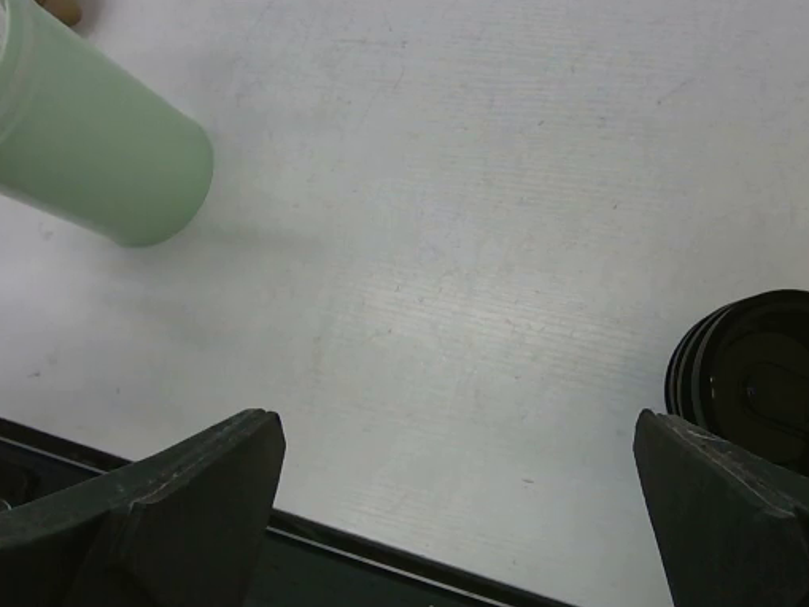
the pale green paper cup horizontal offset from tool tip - left 0.212 meters
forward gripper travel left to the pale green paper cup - 0.211 meters
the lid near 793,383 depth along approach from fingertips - 0.078 meters
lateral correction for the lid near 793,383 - right 0.153 meters
